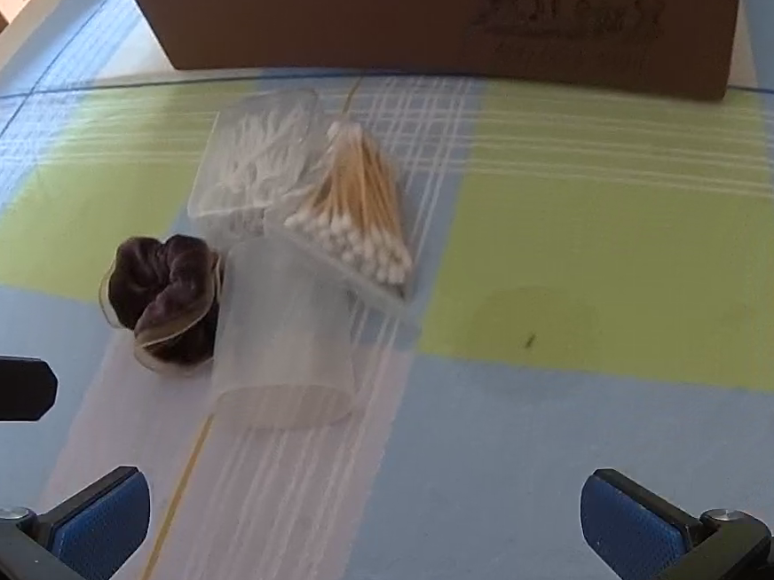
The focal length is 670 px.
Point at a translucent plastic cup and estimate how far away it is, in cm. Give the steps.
Position in the image: (280, 339)
Endpoints: (283, 241), (283, 427)
Size in pixels = 427 − 241 = 186 px
Real size ≈ 7.4 cm
Distance = focal length × real size / size in pixels = 670 × 7.4 / 186 = 26.7 cm
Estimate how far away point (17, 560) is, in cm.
7.3
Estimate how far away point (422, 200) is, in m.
0.304
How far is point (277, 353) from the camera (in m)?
0.263
